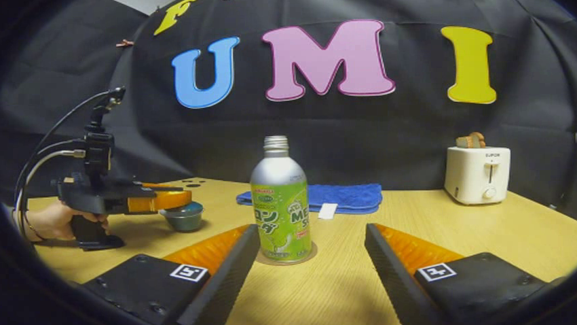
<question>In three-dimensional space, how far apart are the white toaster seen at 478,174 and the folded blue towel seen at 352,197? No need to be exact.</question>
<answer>~31cm</answer>
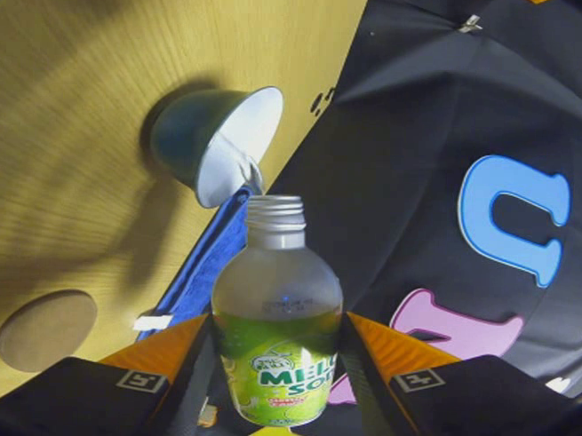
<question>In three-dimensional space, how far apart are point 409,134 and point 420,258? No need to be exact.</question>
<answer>~30cm</answer>
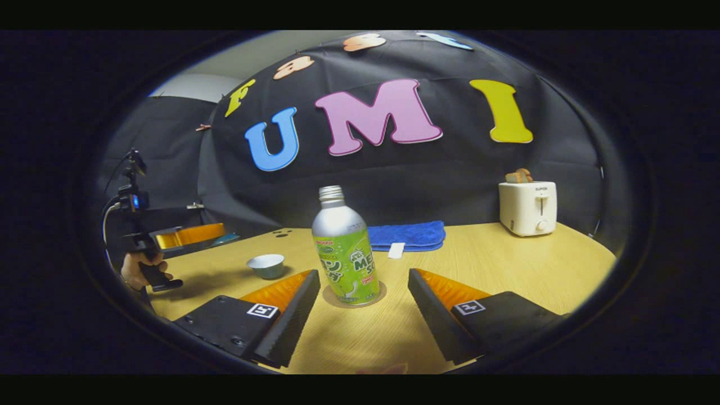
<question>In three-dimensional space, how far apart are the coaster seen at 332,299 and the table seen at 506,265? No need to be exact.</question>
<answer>~32cm</answer>
